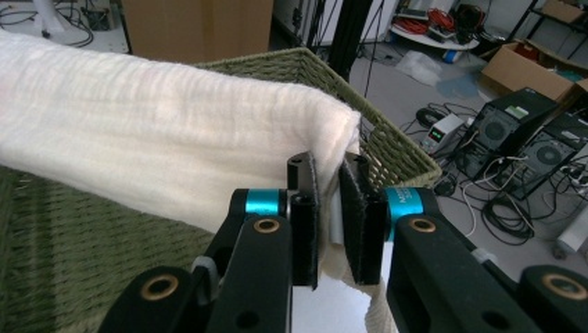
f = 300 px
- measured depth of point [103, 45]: 1.52 metres
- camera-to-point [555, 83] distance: 1.85 metres
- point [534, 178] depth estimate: 1.33 metres
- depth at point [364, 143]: 0.37 metres
